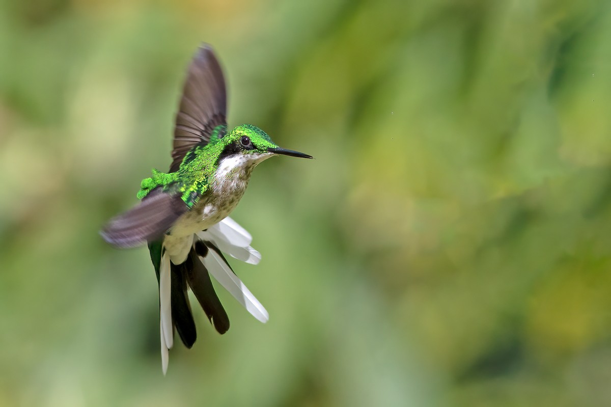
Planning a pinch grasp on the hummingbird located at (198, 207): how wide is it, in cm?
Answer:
roughly 8.1 centimeters
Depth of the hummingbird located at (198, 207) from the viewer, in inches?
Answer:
roughly 14.8 inches
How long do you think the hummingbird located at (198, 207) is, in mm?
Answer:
roughly 125 millimeters
